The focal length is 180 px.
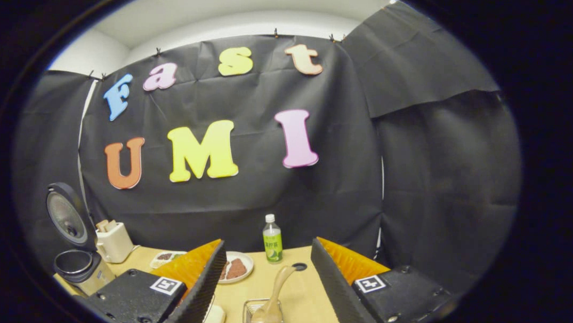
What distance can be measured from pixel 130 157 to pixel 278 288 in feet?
3.28

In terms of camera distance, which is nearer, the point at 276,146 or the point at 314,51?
the point at 276,146

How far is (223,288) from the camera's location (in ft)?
1.17

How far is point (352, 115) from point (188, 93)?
90.8 cm

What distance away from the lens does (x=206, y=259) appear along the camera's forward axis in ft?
0.31

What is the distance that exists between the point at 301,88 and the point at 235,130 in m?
0.45

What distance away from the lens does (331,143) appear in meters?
0.87

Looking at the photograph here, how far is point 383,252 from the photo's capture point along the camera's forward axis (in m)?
0.80

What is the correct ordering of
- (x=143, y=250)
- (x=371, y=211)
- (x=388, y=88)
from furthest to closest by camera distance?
(x=371, y=211) → (x=388, y=88) → (x=143, y=250)

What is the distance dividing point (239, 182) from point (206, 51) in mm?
957

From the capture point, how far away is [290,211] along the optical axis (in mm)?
805

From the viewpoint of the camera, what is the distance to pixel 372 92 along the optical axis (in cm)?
83.4

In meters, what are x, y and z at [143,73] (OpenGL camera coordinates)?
(-0.908, 0.706, -0.677)

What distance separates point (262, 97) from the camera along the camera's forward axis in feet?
2.73

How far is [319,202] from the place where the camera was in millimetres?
834

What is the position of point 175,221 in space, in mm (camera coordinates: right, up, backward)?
(-553, -338, -679)

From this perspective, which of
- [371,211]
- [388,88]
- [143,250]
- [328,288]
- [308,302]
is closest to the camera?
[328,288]

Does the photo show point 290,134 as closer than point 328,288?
No

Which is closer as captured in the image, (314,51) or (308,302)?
(308,302)

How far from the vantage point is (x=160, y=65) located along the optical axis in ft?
2.32

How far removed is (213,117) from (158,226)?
2.367 feet

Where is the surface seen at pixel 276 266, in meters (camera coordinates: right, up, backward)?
(-0.023, -0.418, -0.502)

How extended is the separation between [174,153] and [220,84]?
1.594 feet
